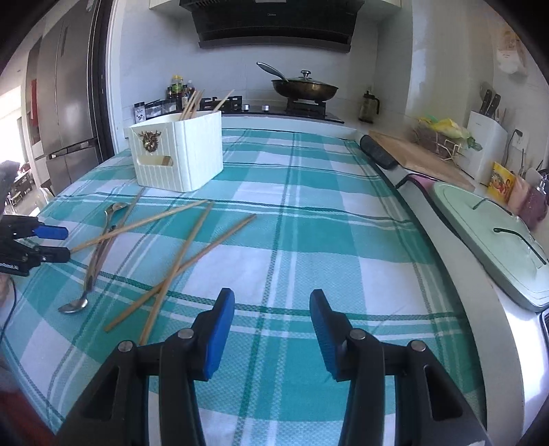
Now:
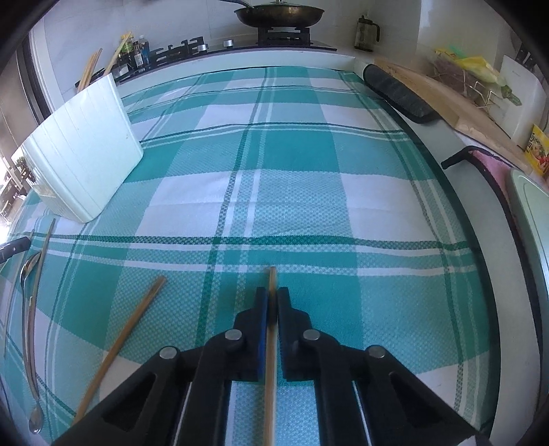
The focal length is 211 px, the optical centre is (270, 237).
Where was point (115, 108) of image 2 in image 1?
[219, 133]
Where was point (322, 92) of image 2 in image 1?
[331, 153]
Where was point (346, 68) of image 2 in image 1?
[349, 138]
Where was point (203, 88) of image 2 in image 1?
[250, 140]
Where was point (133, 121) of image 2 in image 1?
hidden
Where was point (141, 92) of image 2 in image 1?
hidden
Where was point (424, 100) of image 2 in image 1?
[391, 155]
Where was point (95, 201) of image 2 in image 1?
[197, 180]
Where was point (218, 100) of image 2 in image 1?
[265, 149]
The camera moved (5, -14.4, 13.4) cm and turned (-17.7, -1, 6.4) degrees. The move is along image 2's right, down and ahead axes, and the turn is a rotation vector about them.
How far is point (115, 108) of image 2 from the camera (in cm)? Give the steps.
In image 1: (219, 133)
Lens distortion: too large to triangulate
Estimated depth: about 14.7 cm
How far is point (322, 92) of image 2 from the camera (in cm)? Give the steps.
In image 1: (331, 153)
Lens distortion: too large to triangulate
Estimated depth: about 30.7 cm
